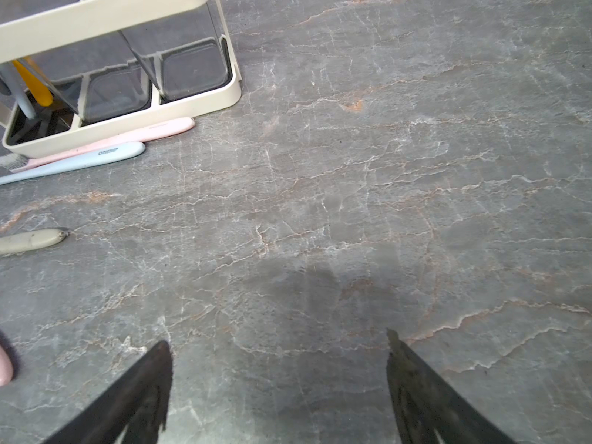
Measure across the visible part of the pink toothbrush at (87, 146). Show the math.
Actual size ≈ 18.5 cm
Edges: (0, 165), (194, 124)
Size in the image = √((194 - 0)² + (165 - 124)²) = 198 px
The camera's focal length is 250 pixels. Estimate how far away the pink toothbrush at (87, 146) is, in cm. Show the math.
Distance from the camera = focal length · actual size / size in the image = 250 · 18.5 / 198 = 23.4 cm
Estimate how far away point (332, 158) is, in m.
0.206
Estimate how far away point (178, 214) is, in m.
0.203
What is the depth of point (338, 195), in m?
0.192
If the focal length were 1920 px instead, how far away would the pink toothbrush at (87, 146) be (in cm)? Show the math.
Distance from the camera = focal length · actual size / size in the image = 1920 · 18.5 / 198 = 179.4 cm
